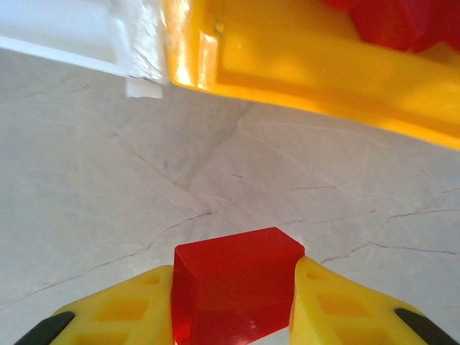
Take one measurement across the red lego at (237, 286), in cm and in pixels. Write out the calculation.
Real size ~ 3.3 cm
Edges: (172, 286), (293, 286)
Size in the image = 293 - 172 = 121 px
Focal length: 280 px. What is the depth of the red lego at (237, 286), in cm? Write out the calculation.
Depth = focal length * real size / size in the image = 280 * 3.3 / 121 = 7.6 cm
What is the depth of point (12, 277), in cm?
15.1
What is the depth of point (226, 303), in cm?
7.8
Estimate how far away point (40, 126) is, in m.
0.129
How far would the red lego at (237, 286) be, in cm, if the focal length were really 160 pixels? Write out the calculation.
Depth = focal length * real size / size in the image = 160 * 3.3 / 121 = 4.4 cm
